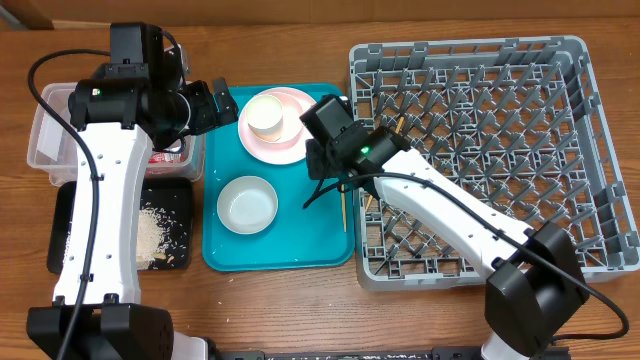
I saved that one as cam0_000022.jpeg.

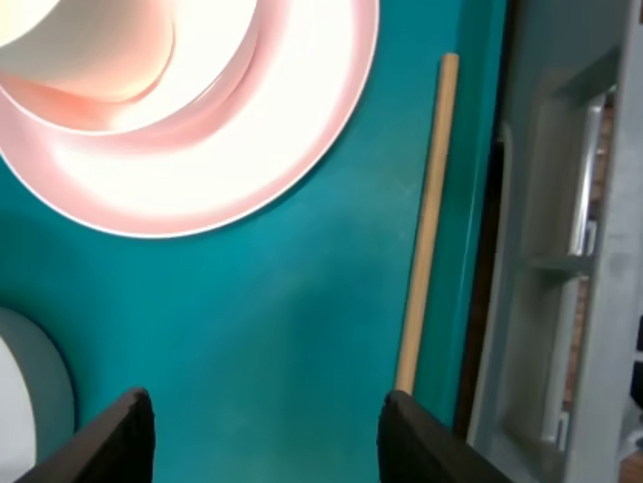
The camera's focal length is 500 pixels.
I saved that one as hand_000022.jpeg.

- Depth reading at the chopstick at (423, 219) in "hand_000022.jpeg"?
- It's roughly 0.215 meters from the lens.
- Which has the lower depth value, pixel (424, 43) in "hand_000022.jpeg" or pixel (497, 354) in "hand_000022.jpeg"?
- Pixel (497, 354) in "hand_000022.jpeg".
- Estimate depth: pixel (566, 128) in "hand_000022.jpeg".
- Roughly 0.157 meters from the viewpoint.
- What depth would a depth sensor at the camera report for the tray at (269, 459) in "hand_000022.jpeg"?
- Estimated at 0.219 meters.
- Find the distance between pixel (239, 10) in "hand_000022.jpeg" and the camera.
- The camera is 0.225 meters from pixel (239, 10) in "hand_000022.jpeg".
